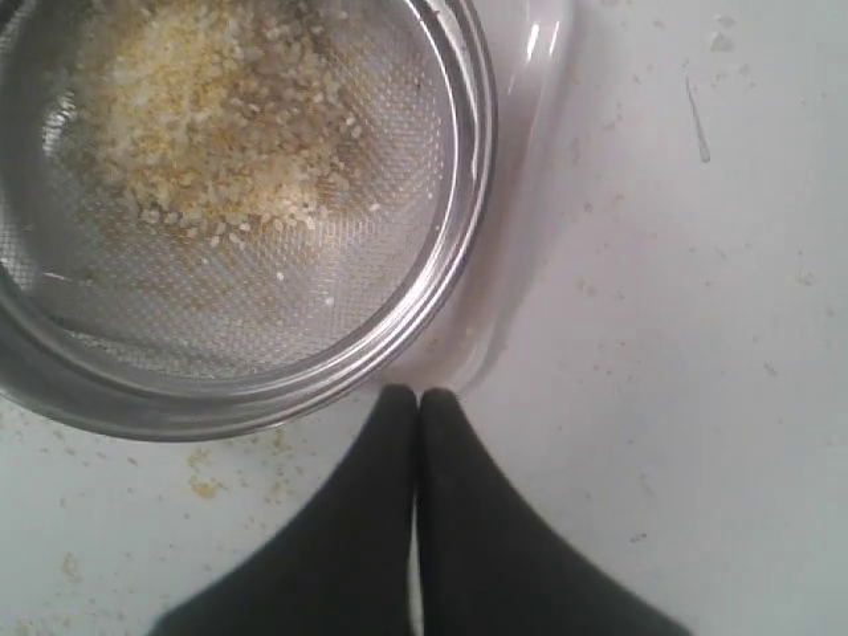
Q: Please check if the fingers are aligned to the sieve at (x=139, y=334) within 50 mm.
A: no
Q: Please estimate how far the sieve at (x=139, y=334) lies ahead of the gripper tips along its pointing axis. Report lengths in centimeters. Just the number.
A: 13.8
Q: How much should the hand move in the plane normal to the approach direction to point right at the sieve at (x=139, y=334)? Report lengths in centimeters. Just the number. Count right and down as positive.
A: (-11.0, 3.5)
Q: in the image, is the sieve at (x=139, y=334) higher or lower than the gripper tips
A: higher
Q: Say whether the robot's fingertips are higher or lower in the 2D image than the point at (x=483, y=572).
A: higher
